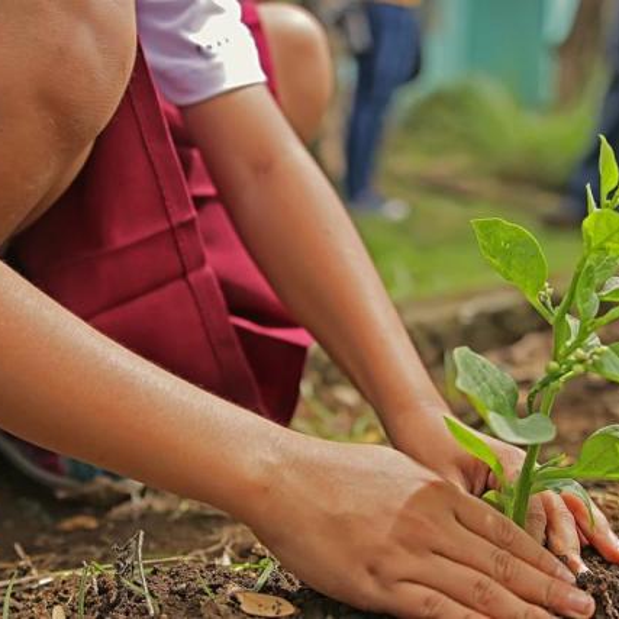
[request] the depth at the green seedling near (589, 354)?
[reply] 97.7cm.
